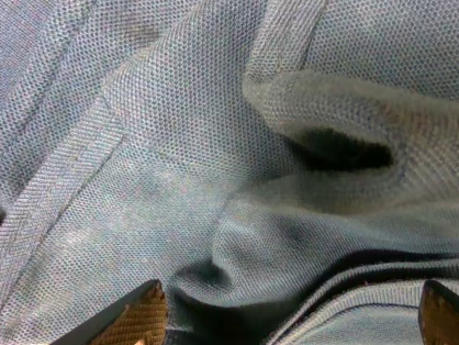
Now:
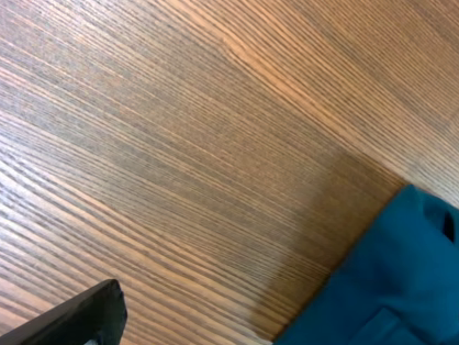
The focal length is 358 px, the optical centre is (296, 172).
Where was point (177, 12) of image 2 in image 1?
out of view
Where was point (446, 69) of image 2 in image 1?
out of view
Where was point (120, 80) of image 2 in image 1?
out of view
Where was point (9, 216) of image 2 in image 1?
out of view
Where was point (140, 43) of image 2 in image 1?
out of view
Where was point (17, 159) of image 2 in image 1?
out of view
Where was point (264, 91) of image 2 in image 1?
out of view
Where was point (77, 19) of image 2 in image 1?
out of view
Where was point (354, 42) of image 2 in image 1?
out of view
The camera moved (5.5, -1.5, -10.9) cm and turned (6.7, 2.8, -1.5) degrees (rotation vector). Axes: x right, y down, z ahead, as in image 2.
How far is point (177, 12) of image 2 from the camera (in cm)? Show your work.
Same point in image 1: out of view, so can't triangulate
Estimated depth: about 20.6 cm
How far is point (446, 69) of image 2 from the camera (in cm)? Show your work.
Same point in image 1: out of view, so can't triangulate
Estimated depth: about 25.2 cm
